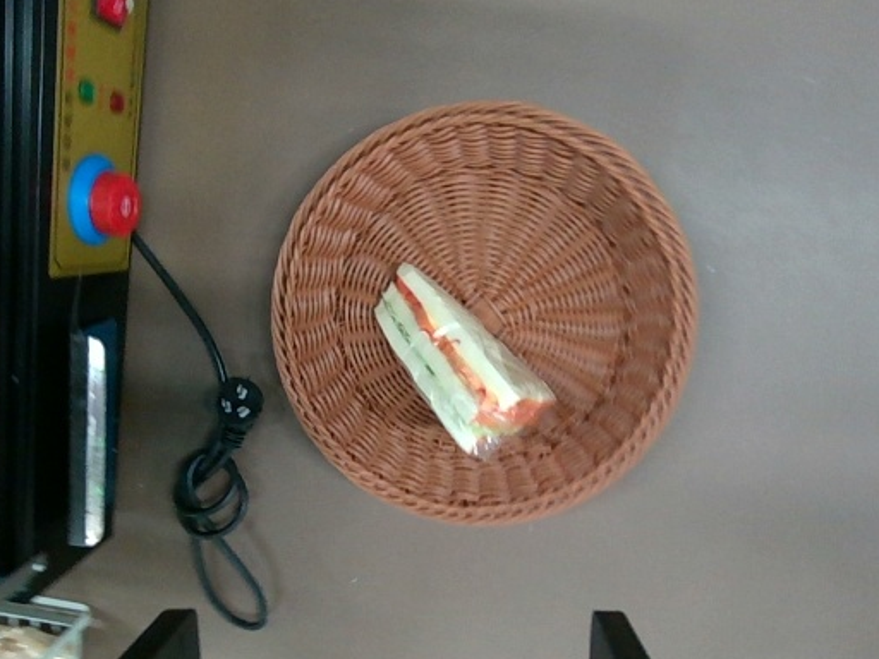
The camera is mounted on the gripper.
the red button position wrt fingertips (centimetres; positive means left and down and forward): 20.9, -13.5, 29.0
Vertical direction from the gripper's centerline to the basket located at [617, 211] in wrist view: up
the basket z distance from camera (centimetres): 45.4
tool tip to the plug (centimetres): 38.4
